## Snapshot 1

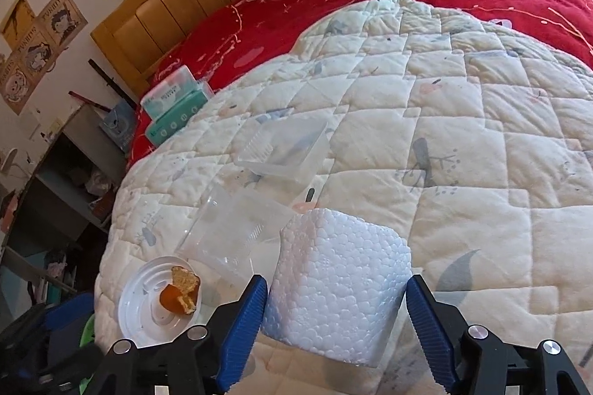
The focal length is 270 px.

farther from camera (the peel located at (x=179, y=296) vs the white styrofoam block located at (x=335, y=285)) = The peel.
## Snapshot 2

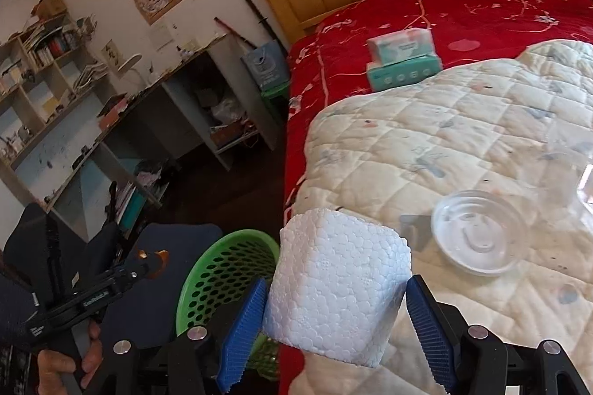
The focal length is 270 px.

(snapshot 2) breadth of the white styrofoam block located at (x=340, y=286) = 2 inches.
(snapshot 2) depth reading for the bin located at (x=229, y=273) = 22 inches.
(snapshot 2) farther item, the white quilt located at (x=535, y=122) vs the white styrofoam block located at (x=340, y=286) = The white quilt.
